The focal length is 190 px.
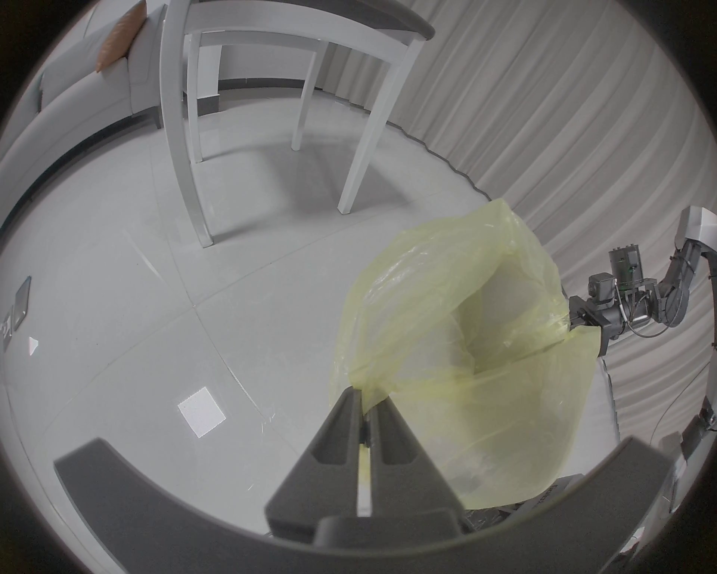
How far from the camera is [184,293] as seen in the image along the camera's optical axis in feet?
0.87

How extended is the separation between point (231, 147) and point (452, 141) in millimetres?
1303

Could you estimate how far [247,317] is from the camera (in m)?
0.29

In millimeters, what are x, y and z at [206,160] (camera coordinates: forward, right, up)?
(430, -476, 399)

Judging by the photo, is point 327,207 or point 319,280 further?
point 327,207

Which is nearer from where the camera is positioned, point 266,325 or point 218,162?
point 266,325

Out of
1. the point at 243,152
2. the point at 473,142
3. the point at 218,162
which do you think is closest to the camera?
the point at 218,162

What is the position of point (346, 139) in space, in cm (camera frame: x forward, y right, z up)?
(78.3, -5.9, 71.6)

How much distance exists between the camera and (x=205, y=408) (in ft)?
0.67

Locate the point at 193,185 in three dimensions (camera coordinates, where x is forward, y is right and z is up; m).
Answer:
(0.221, -0.260, 0.162)

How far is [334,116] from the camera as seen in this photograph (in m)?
0.95

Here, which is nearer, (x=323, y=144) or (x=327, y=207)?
(x=327, y=207)

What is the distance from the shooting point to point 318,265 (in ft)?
1.27

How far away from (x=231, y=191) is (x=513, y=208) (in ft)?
4.86

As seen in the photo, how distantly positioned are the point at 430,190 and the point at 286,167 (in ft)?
1.97

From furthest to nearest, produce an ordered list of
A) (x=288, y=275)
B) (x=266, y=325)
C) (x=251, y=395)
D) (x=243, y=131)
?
(x=243, y=131), (x=288, y=275), (x=266, y=325), (x=251, y=395)

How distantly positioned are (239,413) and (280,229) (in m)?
0.36

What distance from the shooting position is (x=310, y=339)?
311mm

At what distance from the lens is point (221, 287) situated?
0.30m

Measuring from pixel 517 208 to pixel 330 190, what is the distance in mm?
1208

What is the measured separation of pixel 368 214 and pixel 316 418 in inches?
19.50

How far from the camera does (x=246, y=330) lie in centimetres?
28.1

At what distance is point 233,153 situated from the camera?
48.2 cm
